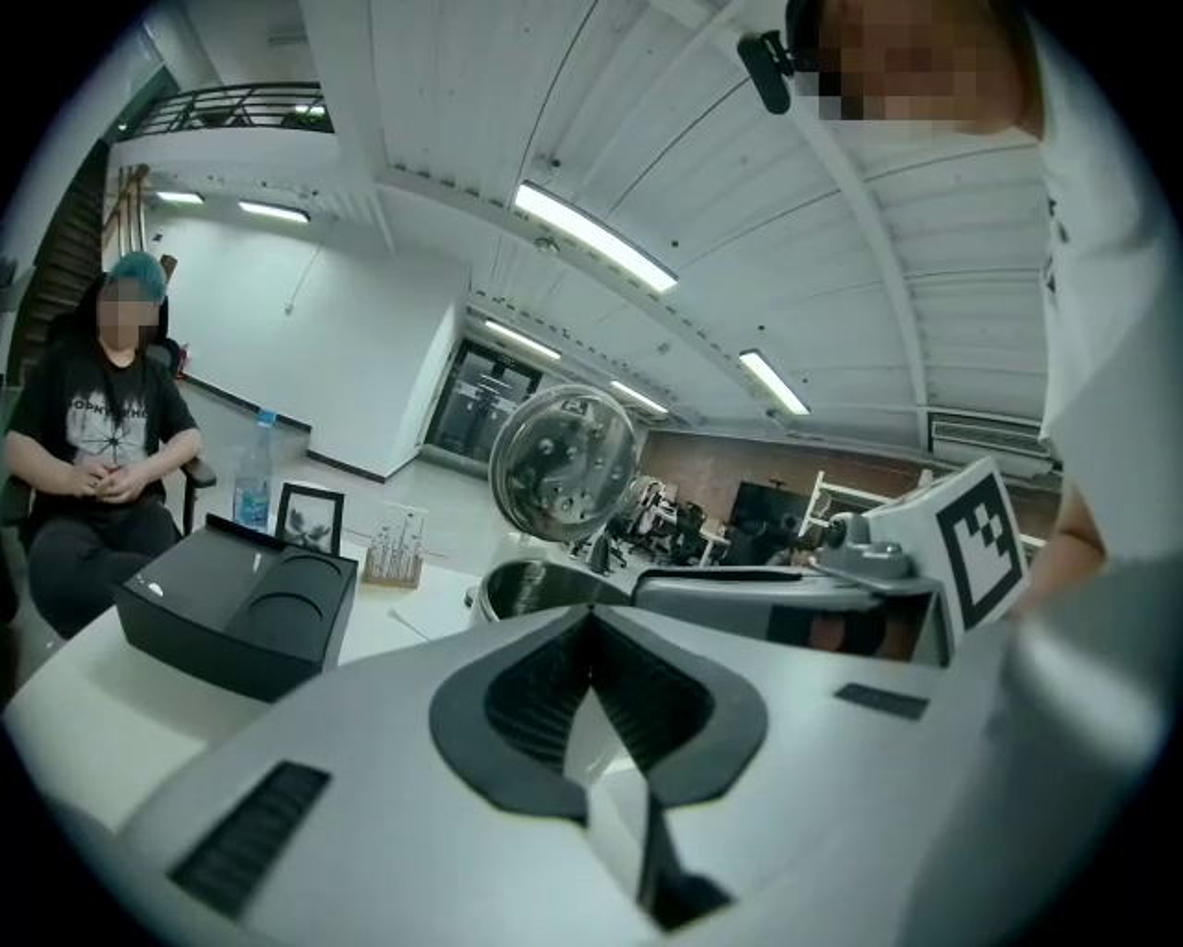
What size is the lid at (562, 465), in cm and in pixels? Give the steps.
True size ~ 12.1 cm
Opposite edges: (562, 387), (562, 541)
Apparent size = 541 - 387 = 154 px
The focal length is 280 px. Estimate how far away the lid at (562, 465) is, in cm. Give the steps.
Distance from the camera = focal length * true size / apparent size = 280 * 12.1 / 154 = 22.0 cm
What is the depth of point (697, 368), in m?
3.548
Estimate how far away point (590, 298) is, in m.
2.865
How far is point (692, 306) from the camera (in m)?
2.364
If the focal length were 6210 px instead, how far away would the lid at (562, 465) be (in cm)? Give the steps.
Distance from the camera = focal length * true size / apparent size = 6210 * 12.1 / 154 = 487.9 cm
